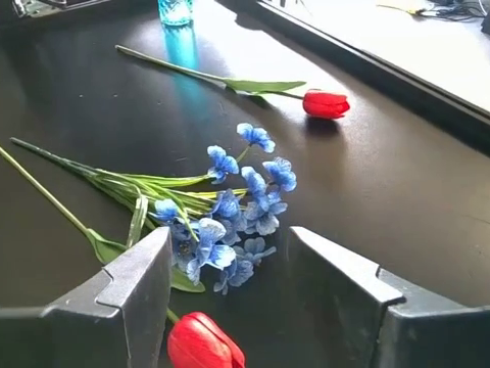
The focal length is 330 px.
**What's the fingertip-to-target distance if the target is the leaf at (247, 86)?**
31.4 centimetres

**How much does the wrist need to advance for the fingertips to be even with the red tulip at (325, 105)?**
25.3 centimetres

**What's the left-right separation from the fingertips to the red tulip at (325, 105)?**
11.3 centimetres to the right

